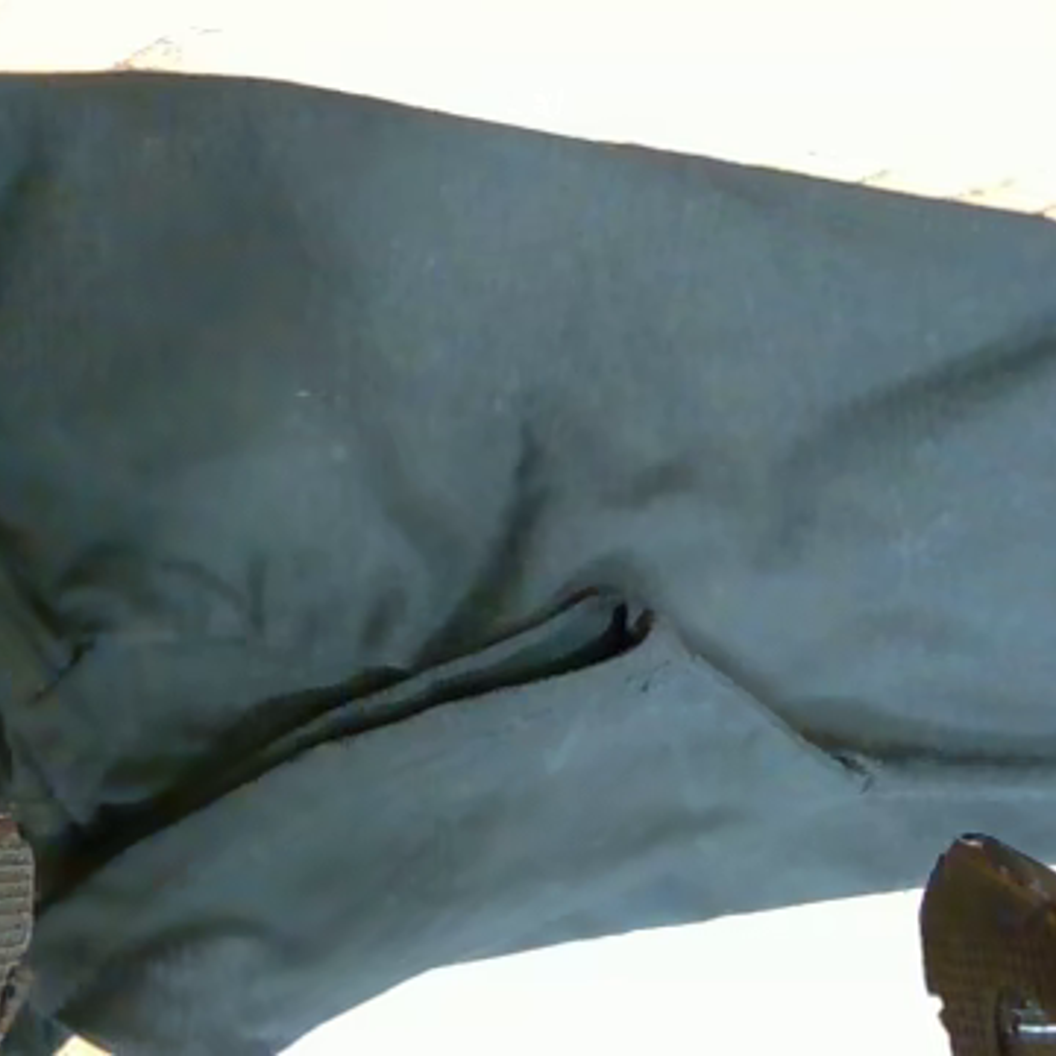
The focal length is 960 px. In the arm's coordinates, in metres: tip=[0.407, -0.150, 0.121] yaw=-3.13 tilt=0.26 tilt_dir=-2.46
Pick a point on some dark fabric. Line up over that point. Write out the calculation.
Dark fabric: at (588, 529)
Going straight down, the gripper lands at: (373, 537)
Gap right in the image ~ 0.047 m
Gap up in the image ~ -0.001 m
Image right, in the arm's axes = (cos(yaw), sin(yaw)) = (cos(-3.13), sin(-3.13)) = (-1.000, -0.012)
Image up, in the arm's axes = (-sin(yaw), cos(yaw)) = (0.012, -1.000)
Move = gap right * image right + gap up * image up = 0.047 * (-1.000, -0.012) + (-0.001) * (0.012, -1.000) = (-0.047, 0.000) m
New position = tip + move = (0.407, -0.150) + (-0.047, 0.000) = (0.360, -0.150) m
Length of the move = sqrt((-0.047)**2 + 0.000**2) = 0.047 m
Lined up before the move (within 0.02 m)? 0.047 >= 0.02, so no
